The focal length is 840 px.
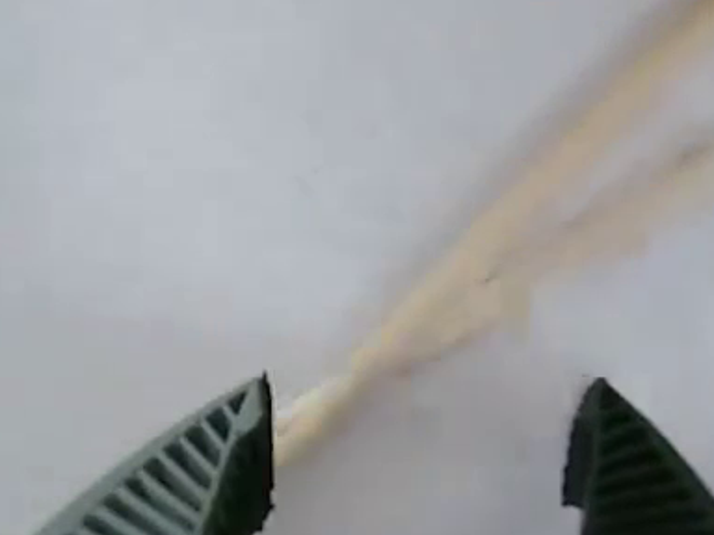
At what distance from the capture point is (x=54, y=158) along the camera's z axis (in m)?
0.145

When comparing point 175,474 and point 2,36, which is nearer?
point 175,474

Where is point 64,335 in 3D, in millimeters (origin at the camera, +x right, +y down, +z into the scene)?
(-56, 13, 158)

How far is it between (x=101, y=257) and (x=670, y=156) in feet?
0.315

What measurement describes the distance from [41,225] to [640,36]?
105 mm

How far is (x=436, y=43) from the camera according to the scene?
0.124 meters

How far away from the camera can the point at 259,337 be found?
0.148 metres

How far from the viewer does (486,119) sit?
126 mm

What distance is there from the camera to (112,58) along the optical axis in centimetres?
13.6

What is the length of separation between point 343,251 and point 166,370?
43mm

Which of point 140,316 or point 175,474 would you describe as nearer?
point 175,474

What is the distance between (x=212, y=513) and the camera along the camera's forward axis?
0.099 m

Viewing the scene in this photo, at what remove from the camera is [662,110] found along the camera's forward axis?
0.120 metres

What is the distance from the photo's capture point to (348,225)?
137 millimetres

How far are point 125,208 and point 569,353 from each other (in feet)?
0.259

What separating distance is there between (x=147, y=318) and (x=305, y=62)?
0.056 meters

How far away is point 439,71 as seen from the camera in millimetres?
125

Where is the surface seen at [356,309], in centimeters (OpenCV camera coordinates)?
(0.0, 0.7, 14.1)

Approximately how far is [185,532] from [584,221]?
0.073m

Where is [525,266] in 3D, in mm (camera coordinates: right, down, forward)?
(26, 0, 132)
